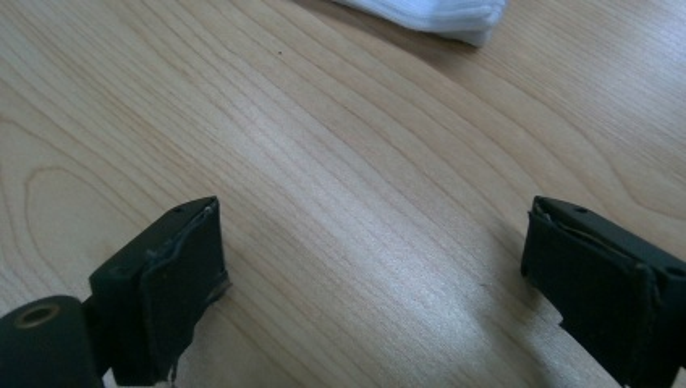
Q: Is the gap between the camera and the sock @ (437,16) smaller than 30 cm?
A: yes
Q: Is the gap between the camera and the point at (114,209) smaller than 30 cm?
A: yes
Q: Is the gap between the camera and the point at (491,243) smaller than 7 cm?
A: no
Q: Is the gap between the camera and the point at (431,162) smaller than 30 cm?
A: yes
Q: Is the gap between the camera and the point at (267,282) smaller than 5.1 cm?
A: no
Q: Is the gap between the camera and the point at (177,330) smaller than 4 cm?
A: no
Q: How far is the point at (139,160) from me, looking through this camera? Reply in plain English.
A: Somewhere near 11.6 cm.
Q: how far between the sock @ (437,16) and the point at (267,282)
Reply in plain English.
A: It's about 10.5 cm.
